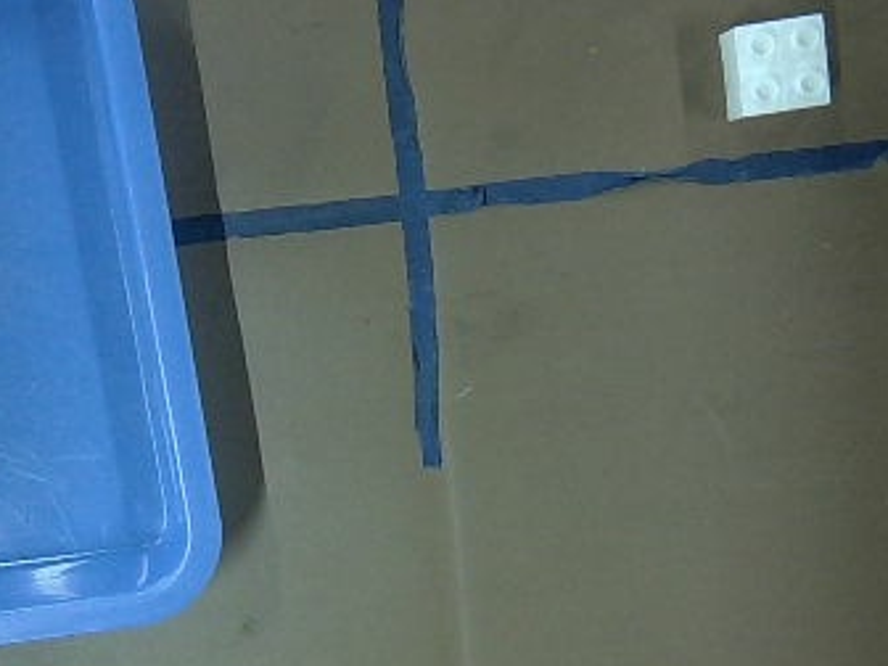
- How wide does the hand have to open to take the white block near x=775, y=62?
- 34 mm
